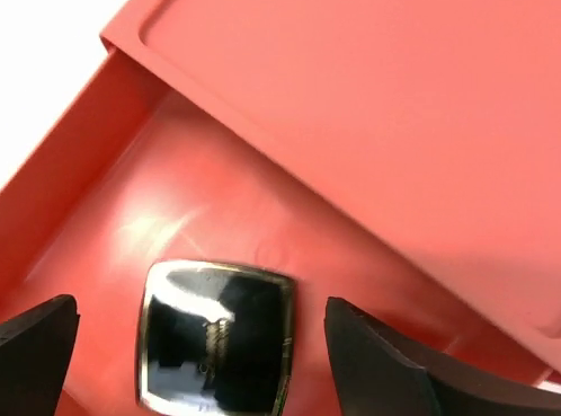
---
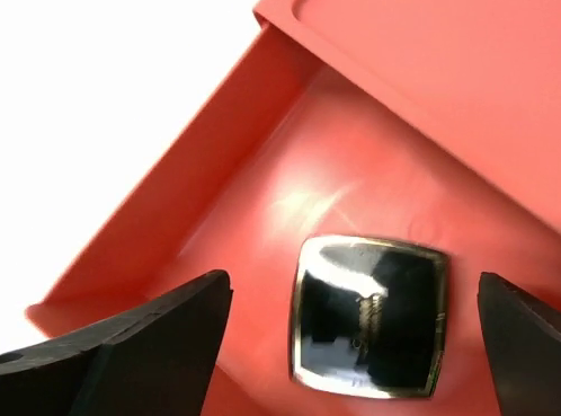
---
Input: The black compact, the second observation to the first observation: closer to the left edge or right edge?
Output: left edge
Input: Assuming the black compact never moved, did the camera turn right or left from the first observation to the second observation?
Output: left
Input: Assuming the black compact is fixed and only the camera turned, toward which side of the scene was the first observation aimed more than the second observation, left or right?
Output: right
